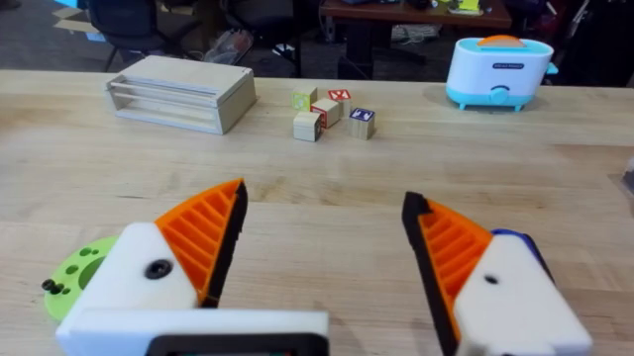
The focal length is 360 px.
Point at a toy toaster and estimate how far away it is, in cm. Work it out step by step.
Position in the image: (500, 63)
Edges: (501, 105), (502, 35)
Apparent span = √((502 − 501)² + (105 − 35)²) = 70 px
Real span ≈ 10.0 cm
Depth = focal length × real span / apparent span = 360 × 10.0 / 70 = 51.4 cm
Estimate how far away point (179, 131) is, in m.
0.516
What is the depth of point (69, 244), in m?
0.358
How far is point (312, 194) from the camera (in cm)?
41.7
